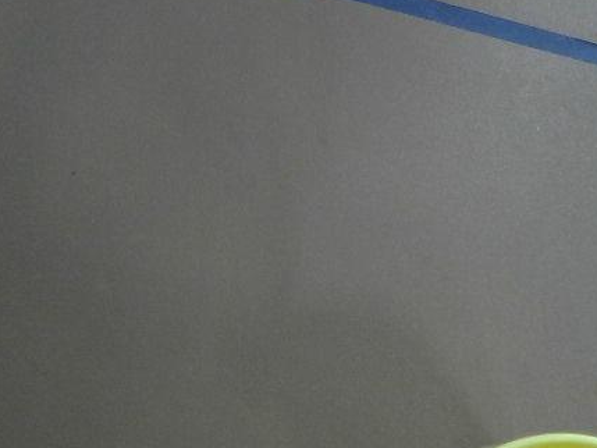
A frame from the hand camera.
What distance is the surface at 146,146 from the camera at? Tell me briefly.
The depth is 232 millimeters.
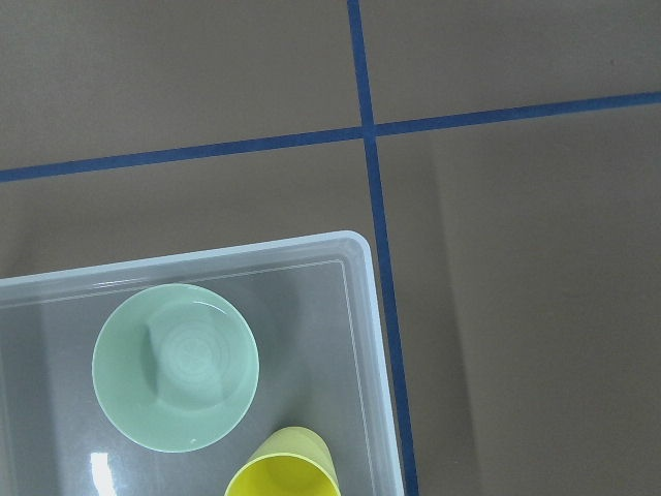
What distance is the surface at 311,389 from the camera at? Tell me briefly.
The depth is 385 millimeters.
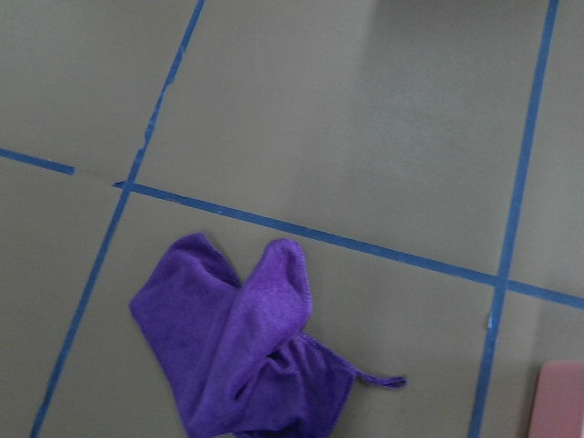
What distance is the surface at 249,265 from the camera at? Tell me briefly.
The depth is 442 millimeters.
